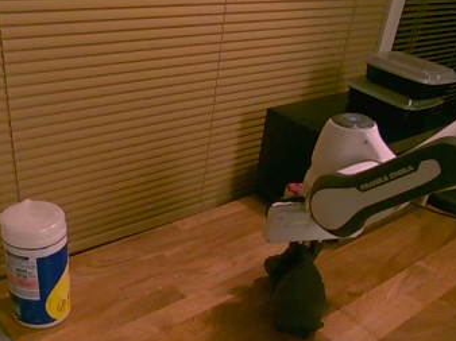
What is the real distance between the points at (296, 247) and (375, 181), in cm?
32.2
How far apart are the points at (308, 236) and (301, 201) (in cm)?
8.2
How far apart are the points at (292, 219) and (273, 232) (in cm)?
4.2
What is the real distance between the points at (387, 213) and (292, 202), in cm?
17.8
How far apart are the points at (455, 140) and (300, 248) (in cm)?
42.0
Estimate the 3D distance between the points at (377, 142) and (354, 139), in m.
0.035
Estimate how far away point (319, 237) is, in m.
1.008
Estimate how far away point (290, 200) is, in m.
0.946
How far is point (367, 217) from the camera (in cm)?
75.5
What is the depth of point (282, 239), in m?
0.989
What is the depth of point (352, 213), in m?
0.764
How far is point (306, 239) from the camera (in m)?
1.004
